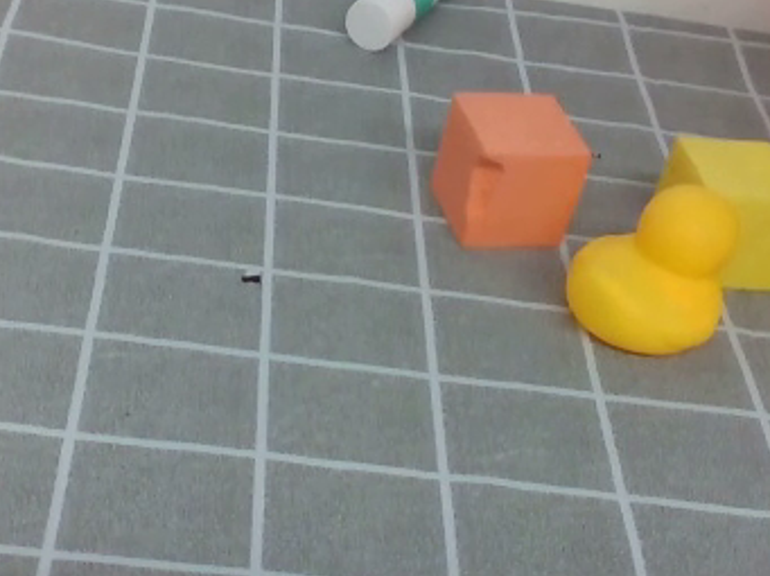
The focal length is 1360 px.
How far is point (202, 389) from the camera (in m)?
0.380
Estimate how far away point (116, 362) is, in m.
0.383
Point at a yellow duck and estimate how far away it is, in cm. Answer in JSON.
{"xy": [642, 288], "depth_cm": 42.0}
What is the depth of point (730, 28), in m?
0.616
